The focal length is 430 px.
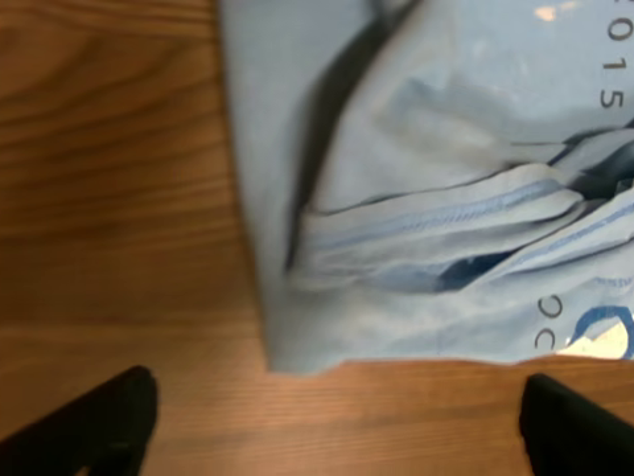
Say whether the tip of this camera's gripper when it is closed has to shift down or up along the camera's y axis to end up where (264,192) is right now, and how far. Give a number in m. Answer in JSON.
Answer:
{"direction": "up", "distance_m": 0.055}

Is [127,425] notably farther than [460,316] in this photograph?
No

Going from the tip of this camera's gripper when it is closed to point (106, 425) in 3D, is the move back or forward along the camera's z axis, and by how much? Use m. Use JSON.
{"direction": "back", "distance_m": 0.018}

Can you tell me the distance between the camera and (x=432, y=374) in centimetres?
24.5

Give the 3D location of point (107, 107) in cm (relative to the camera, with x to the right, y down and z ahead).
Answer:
(-8.5, -5.3, 17.9)

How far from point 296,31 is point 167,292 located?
0.131 metres

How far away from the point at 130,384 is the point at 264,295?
0.128 meters

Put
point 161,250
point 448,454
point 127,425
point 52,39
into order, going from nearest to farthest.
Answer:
point 127,425
point 52,39
point 161,250
point 448,454

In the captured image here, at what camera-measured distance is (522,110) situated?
0.207 m

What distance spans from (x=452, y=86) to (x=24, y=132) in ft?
0.603

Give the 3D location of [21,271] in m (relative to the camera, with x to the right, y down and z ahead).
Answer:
(-0.127, 0.015, 0.192)

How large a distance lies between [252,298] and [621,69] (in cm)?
21.7

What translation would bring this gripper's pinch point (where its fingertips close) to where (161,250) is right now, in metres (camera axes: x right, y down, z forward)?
(-0.075, -0.028, 0.104)

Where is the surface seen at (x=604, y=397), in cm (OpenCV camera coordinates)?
(19.4, 10.8, 27.6)

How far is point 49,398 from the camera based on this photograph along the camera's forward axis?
8.29 inches

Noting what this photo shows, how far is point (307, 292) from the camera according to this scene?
0.217 m

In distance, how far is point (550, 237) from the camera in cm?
18.2

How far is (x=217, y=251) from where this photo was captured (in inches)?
8.00

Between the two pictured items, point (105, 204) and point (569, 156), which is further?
point (569, 156)

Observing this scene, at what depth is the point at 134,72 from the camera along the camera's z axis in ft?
0.579

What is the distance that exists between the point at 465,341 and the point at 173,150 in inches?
6.99

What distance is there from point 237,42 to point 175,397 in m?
0.171

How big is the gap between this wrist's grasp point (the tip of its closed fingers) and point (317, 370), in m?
0.142

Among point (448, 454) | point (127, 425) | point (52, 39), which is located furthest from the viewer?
point (448, 454)

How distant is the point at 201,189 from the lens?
194 mm

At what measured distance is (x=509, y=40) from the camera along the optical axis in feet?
0.641
